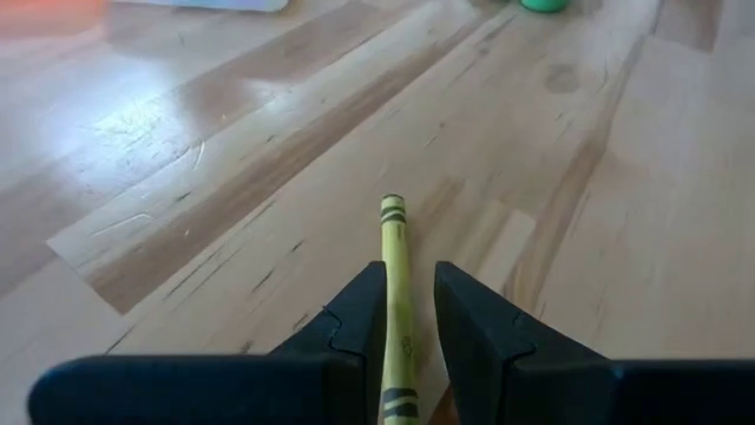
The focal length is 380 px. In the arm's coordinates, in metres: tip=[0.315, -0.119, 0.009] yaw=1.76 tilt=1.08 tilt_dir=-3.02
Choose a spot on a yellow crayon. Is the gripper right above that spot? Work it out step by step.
Yellow crayon: at (396, 300)
Going straight down, the gripper lands at: (409, 299)
Offset right in the image ≈ -0.004 m
Offset up in the image ≈ -0.001 m
Image right, in the arm's axes = (cos(yaw), sin(yaw)) = (cos(1.76), sin(1.76)) = (-0.188, 0.982)
Image up, in the arm's axes = (-sin(yaw), cos(yaw)) = (-0.982, -0.188)
Move = offset right × image right + offset up × image up = -0.004 × (-0.188, 0.982) + (-0.001) × (-0.982, -0.188) = (0.002, -0.004) m
Goal = tip + move = (0.315, -0.119) + (0.002, -0.004) = (0.317, -0.123) m
Distance to move = √(0.002² + (-0.004)²) = 0.004 m
Lined up (within 0.02 m)? 0.004 < 0.02, so yes
